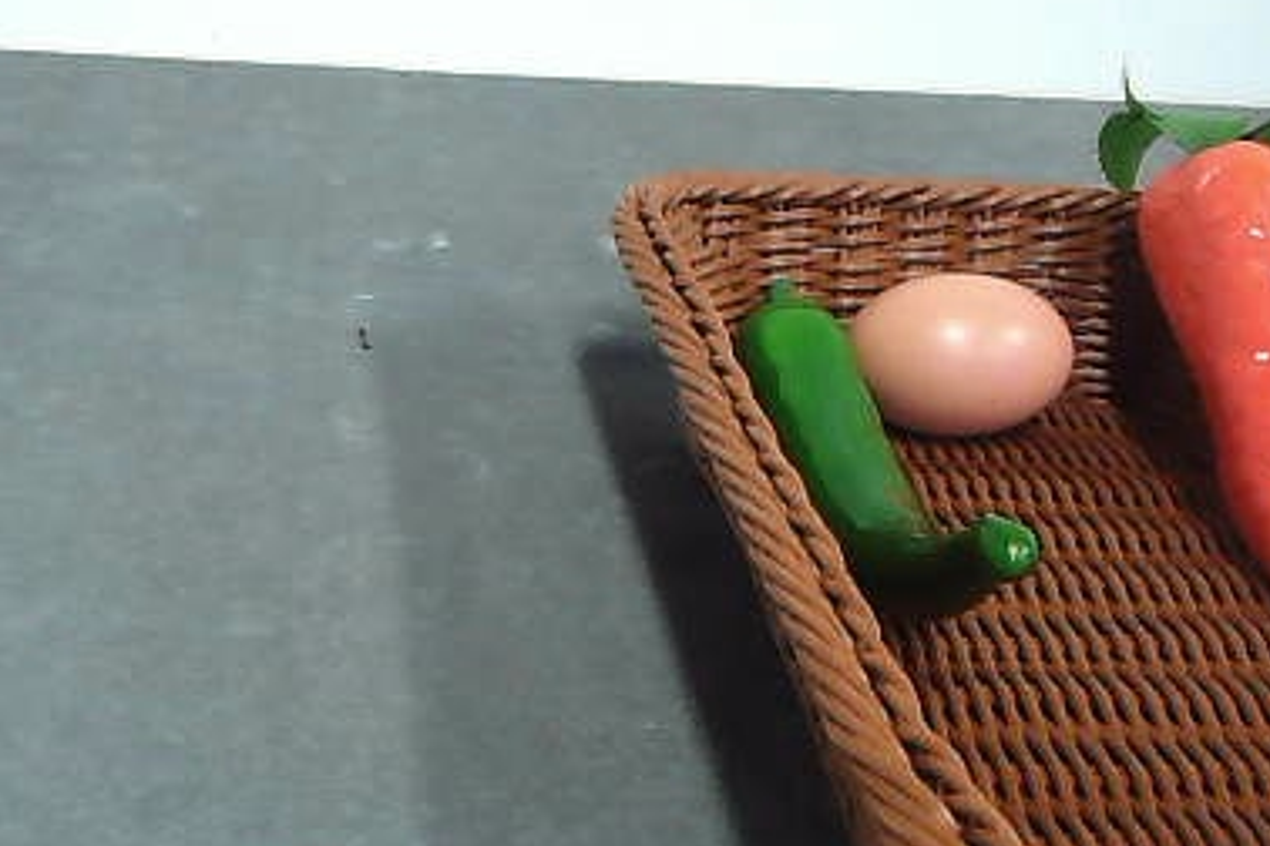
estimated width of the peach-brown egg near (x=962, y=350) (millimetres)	56
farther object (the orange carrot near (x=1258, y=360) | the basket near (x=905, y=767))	orange carrot
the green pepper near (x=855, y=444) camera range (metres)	0.36
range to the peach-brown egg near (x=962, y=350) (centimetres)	40
